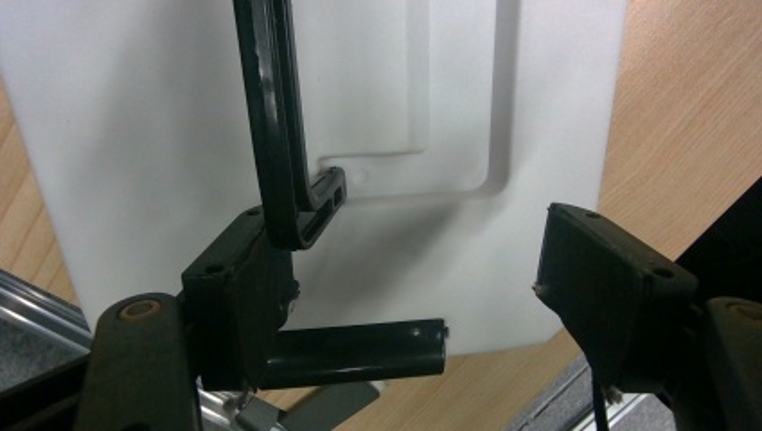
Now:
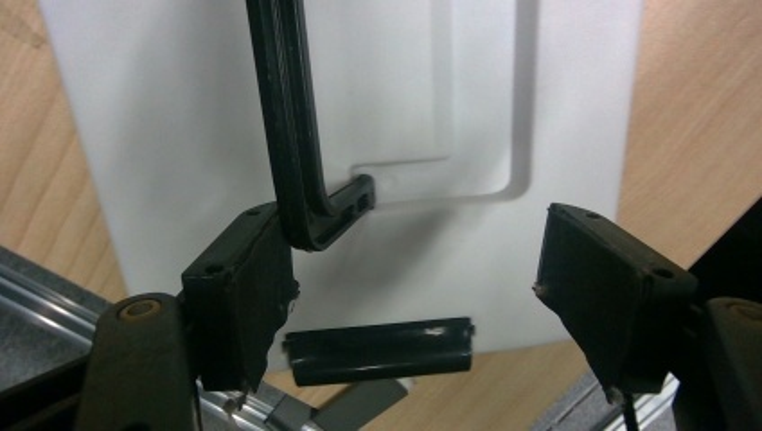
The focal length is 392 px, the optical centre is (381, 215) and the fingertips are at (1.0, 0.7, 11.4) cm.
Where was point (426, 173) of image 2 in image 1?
[399, 167]
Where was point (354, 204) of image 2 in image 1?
[331, 198]
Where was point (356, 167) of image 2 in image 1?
[324, 159]
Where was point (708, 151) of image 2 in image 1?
[689, 152]
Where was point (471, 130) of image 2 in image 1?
[448, 123]
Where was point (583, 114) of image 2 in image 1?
[564, 110]
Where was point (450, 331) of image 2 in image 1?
[424, 333]
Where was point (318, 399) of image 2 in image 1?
[286, 401]
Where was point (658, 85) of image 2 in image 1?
[641, 83]
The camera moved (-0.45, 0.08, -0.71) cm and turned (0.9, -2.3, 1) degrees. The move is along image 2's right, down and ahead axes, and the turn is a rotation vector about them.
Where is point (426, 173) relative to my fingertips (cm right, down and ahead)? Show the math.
Match in image 1: (399, 167)
Lens distortion: small
Corrected for the turn = (399, 167) rotated by (-0.9, 2.3, -1) degrees = (414, 173)
Parallax in x = 414 − 426 = -12 px
Pixels from centre = 414 − 381 = 33 px
Depth = (focal length × move right − pixels from centre × move ahead) ÷ parallax = (392 × (-0.45) − 33 × (-0.71)) ÷ (-12) = (-176.4 − (-23.43)) ÷ (-12) = -152.97 ÷ (-12) = 12.7 cm
Right of the camera = (x − centre x) × depth ÷ focal length = (426 − 381) × 12.7 ÷ 392 = 1.5 cm
Down from the camera = (y − centre y) × depth ÷ focal length = (173 − 215) × 12.7 ÷ 392 = -1.4 cm
Offset = (right, down, depth) − fingertips = (1.5, -1.4, 12.7) − (1.0, 0.7, 11.4) = (0.5, -2.1, 1.3) cm
Would the fingertips close on that exact spot? no
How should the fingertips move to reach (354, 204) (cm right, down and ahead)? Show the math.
Match in image 1: (331, 198)
Lens distortion: small
Corrected for the turn = (331, 198) rotated by (-0.9, 2.3, -1) degrees = (347, 205)
Parallax in x = 347 − 354 = -7 px, too small to triangulate
Estimated depth ≈ 9.6 cm
Right of the camera = (x − centre x) × depth ÷ focal length = (354 − 381) × 9.6 ÷ 392 = -0.7 cm
Down from the camera = (y − centre y) × depth ÷ focal length = (204 − 215) × 9.6 ÷ 392 = -0.3 cm
Offset = (right, down, depth) − fingertips = (-0.7, -0.3, 9.6) − (1.0, 0.7, 11.4) = (-1.7, -1.0, -1.8) cm
Would the fingertips close on that exact spot? maybe
